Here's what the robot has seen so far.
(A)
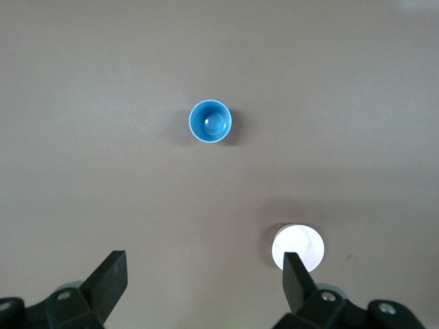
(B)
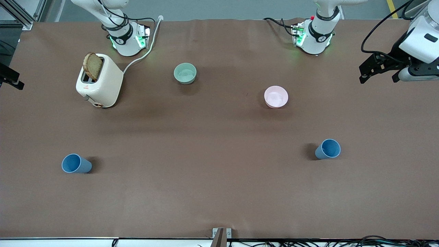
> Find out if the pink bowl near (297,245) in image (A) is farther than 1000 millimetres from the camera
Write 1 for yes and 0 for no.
0
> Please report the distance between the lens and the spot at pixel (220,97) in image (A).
The spot at pixel (220,97) in image (A) sits about 611 millimetres away.
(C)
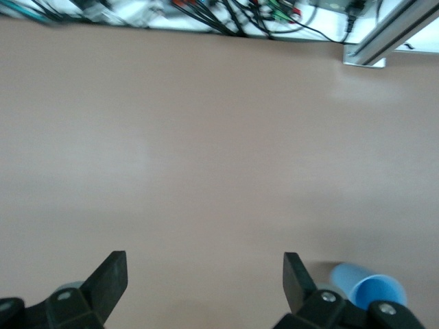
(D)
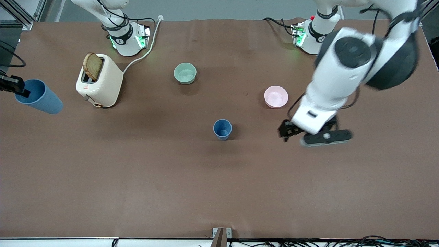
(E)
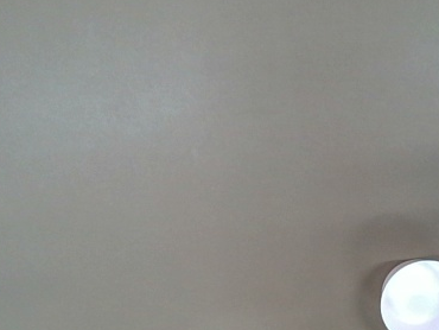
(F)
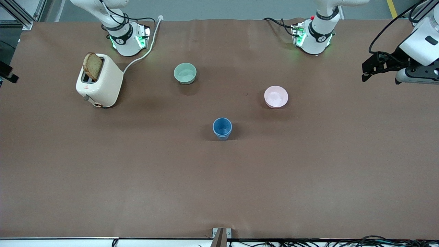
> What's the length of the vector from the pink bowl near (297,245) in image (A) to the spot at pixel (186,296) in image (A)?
309 millimetres
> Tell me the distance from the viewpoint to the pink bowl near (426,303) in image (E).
598 millimetres from the camera.
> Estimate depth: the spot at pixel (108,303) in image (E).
The depth is 667 millimetres.
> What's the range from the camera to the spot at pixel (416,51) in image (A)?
The camera is 589 millimetres from the spot at pixel (416,51) in image (A).
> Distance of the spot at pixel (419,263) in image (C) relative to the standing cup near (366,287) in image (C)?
I get 153 millimetres.
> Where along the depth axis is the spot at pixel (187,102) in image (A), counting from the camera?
614 millimetres.
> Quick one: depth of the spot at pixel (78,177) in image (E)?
The depth is 654 millimetres.
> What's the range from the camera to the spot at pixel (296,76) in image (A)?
It's roughly 602 millimetres from the lens.
